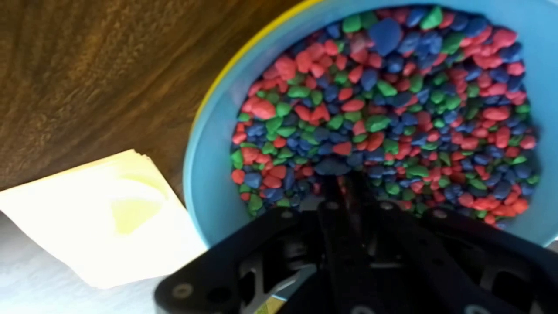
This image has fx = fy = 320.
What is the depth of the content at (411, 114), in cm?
14.8
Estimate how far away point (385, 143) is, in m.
0.15
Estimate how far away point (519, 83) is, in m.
0.14
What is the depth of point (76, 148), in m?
0.20
